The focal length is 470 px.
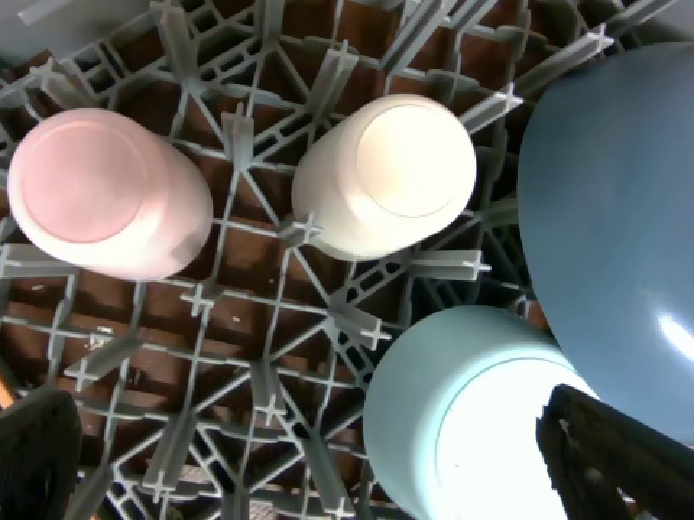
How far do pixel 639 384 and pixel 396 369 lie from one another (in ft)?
0.326

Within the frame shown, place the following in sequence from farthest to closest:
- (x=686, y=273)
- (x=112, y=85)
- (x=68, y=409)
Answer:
(x=112, y=85) → (x=686, y=273) → (x=68, y=409)

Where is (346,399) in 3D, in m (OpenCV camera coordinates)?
(-0.001, 0.083, 0.280)

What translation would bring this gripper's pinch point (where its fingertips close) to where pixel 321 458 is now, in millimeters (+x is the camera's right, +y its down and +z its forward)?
(-4, 67, 144)

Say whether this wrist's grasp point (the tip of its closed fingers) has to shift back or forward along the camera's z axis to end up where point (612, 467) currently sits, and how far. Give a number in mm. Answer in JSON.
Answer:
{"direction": "back", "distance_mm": 21}

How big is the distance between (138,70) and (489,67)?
0.210 meters

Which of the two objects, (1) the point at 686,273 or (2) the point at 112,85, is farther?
(2) the point at 112,85

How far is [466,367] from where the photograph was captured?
8.22 inches

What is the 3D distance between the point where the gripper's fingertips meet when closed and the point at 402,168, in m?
0.114

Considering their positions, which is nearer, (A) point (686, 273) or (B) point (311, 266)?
(A) point (686, 273)

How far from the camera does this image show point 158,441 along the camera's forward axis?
0.255 m

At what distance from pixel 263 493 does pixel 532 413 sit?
0.510 feet

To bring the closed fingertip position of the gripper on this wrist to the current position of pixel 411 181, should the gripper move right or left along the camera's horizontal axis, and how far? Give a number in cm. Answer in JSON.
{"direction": "right", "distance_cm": 3.3}

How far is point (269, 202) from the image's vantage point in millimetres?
271

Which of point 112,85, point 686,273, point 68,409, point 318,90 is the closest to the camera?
point 68,409

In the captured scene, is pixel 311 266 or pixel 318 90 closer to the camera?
pixel 318 90

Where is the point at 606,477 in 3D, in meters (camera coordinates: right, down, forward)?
(0.039, 0.033, 0.075)

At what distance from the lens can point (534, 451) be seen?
8.09 inches

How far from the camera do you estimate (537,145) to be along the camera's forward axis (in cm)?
22.2

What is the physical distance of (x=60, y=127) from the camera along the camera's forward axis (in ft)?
0.513

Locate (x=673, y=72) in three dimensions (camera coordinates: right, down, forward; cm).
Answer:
(13.9, -8.0, 21.3)

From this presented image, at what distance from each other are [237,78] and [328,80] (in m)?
0.074

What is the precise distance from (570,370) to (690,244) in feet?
0.219

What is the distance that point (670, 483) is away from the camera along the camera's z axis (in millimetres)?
64

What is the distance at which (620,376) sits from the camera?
20.2 cm

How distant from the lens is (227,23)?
256 mm

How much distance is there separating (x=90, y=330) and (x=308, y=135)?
16.5 cm
